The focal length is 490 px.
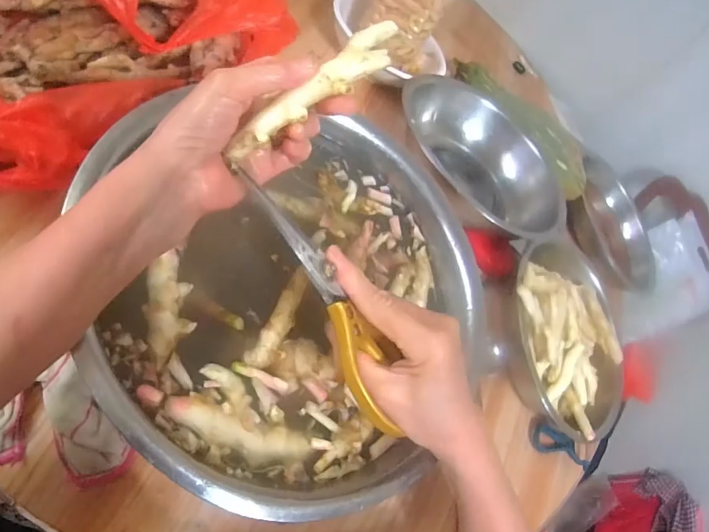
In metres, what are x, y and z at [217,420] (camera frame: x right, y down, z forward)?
(-0.094, 0.110, 0.327)

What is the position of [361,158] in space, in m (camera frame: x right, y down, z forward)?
(0.010, -0.108, 0.496)

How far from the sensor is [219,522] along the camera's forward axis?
1.195ft

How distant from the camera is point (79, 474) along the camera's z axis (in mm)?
316

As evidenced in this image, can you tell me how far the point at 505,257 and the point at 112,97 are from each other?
1.760 feet

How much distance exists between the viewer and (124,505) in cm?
32.7

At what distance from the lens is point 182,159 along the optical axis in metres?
0.267

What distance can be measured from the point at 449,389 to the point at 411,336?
0.152ft

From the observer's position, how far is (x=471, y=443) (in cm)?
32.1

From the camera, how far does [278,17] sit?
1.491ft

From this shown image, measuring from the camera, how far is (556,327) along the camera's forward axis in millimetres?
573

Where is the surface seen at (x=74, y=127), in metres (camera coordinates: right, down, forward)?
(-0.227, -0.122, 0.351)

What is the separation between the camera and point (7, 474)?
28.4 centimetres

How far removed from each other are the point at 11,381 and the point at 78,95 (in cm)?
26.3

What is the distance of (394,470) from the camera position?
0.369 meters

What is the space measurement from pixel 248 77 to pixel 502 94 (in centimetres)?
60.9
